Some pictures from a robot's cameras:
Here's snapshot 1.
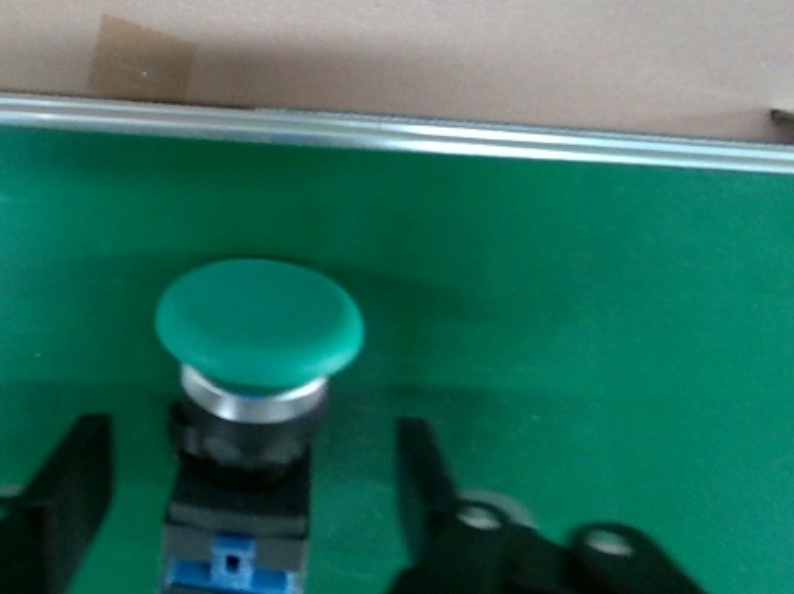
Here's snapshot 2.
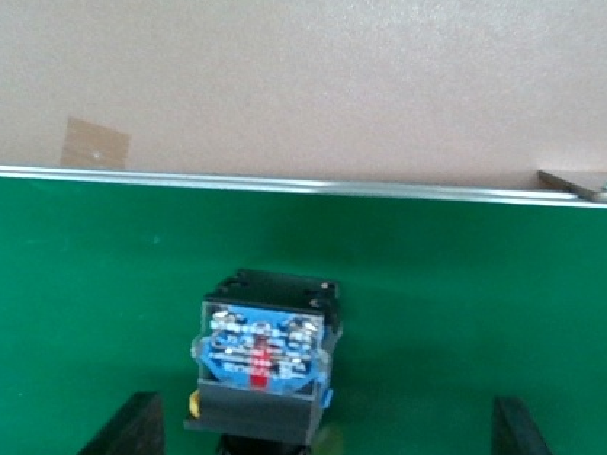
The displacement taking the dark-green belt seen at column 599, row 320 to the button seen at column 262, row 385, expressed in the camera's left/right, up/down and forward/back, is 0.10 meters left, 0.01 meters down and 0.02 meters back.
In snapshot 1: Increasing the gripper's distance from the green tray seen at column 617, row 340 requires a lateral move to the left.
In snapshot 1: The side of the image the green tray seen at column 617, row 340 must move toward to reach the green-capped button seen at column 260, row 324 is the left.
